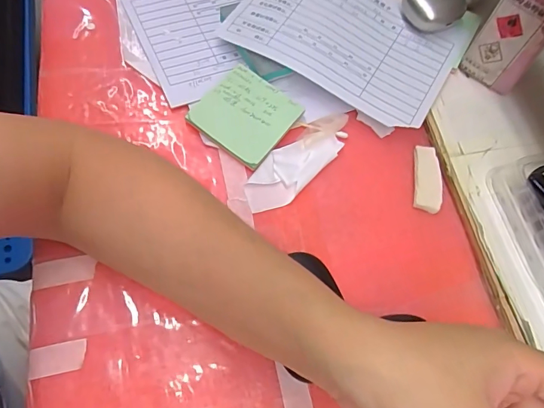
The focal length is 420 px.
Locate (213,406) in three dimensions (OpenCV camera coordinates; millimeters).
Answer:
(-39, 137, 285)

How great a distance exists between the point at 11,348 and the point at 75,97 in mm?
257

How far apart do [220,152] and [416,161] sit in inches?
6.91

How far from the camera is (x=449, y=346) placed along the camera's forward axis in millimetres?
197

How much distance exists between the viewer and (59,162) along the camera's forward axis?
25.5 centimetres

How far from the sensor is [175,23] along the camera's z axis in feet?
1.361

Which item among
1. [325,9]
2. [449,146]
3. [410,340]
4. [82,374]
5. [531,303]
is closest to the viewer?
[410,340]

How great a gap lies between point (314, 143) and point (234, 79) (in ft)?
0.308

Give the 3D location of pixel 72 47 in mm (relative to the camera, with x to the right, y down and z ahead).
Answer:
(-188, -148, 398)

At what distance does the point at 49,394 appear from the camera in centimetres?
27.6

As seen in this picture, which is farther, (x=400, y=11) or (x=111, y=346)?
(x=400, y=11)

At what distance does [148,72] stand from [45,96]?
9.1 cm

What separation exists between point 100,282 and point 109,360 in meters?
0.056

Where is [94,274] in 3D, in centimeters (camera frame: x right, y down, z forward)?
(-13.2, 5.2, 31.2)

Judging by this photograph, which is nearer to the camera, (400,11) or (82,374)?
(82,374)

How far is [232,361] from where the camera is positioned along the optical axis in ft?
0.977

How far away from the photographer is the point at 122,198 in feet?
0.836

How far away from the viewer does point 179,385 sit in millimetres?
289

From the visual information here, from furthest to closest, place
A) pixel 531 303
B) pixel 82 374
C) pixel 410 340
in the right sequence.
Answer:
pixel 531 303 → pixel 82 374 → pixel 410 340

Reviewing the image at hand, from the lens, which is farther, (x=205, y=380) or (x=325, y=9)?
(x=325, y=9)

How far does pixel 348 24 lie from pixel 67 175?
0.298 metres

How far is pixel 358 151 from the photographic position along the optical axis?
380mm

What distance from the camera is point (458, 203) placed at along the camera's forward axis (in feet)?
1.193
